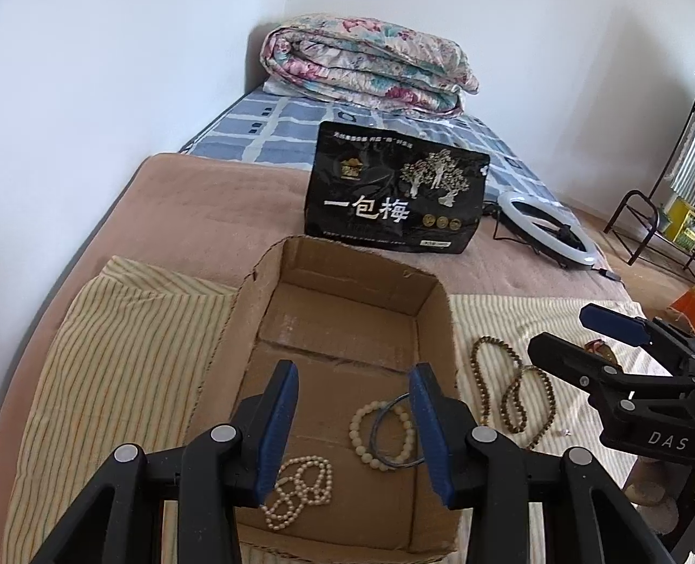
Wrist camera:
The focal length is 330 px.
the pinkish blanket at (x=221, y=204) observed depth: 44.0 centimetres
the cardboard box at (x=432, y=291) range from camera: 33.0 centimetres
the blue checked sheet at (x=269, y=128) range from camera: 74.2 centimetres
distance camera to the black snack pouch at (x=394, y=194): 41.4 centimetres
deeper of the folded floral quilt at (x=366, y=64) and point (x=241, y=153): The folded floral quilt at (x=366, y=64)
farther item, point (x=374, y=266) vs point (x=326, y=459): Point (x=374, y=266)
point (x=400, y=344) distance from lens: 32.6 centimetres
